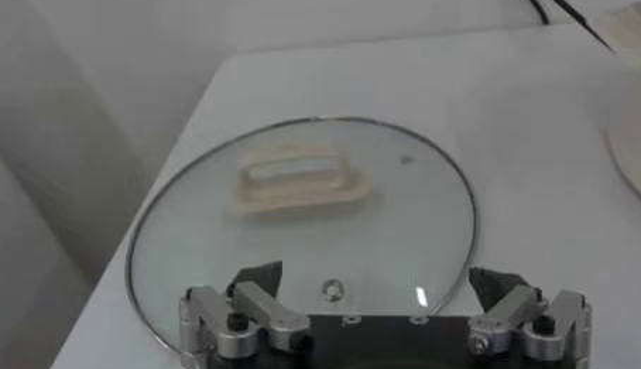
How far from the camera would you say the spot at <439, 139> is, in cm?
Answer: Approximately 44.8 cm.
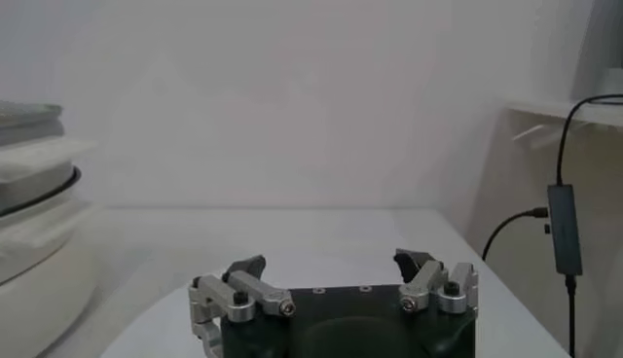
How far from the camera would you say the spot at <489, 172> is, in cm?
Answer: Approximately 61.9 cm.
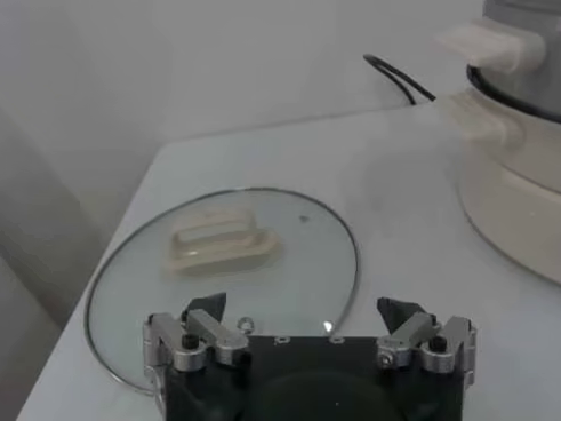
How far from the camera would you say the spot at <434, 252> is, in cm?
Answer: Approximately 37.8 cm.
